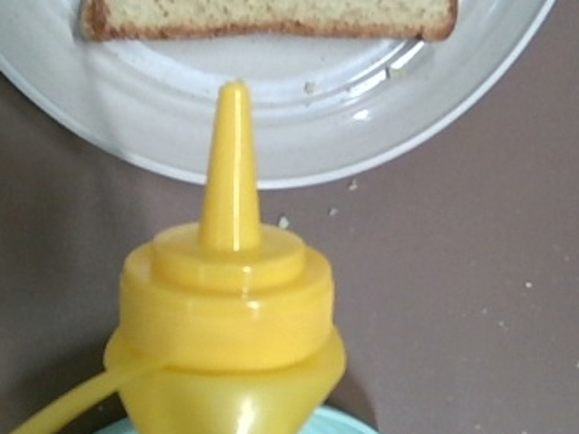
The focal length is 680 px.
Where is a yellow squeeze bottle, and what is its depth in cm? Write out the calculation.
Location: (225, 297)
Edge pixels: (119, 390), (332, 319)
Size in pixels = √((332 - 119)² + (390 - 319)²) = 225 px
Real size ≈ 3.8 cm
Distance = focal length × real size / size in pixels = 680 × 3.8 / 225 = 11.5 cm
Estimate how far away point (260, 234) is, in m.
0.121
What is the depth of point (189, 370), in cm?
10.8
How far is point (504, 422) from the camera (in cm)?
34.3
